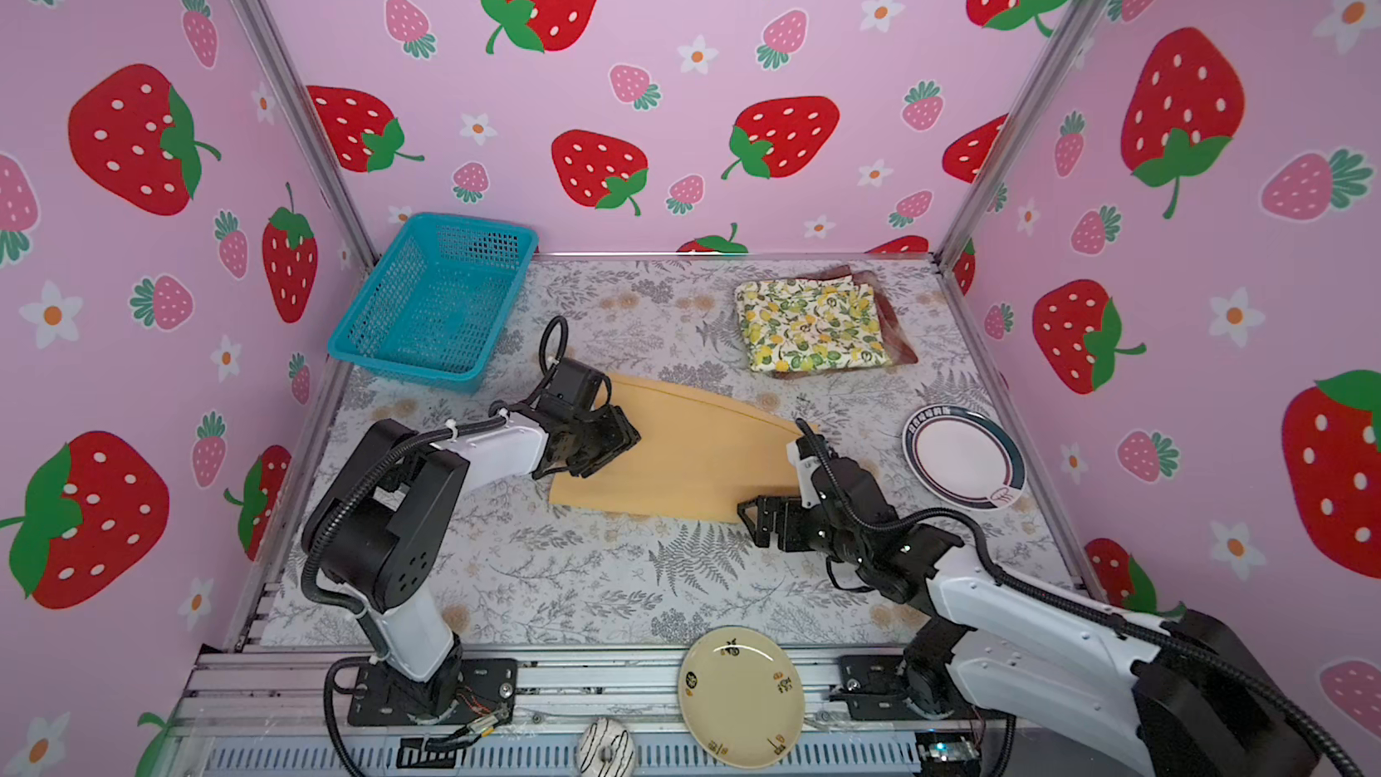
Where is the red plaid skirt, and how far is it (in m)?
(898, 349), 1.076 m
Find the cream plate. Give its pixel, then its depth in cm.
(741, 694), 75.0 cm
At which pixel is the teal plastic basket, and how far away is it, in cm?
(434, 310), 115.8 cm
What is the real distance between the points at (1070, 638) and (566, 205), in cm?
95.7
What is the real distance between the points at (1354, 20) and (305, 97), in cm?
127.8
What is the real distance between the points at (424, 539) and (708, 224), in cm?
88.6
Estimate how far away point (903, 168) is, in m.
1.120
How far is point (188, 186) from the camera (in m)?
0.776
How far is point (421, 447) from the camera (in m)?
0.529
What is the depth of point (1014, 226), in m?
1.062
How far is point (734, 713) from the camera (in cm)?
72.5
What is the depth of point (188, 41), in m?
0.767
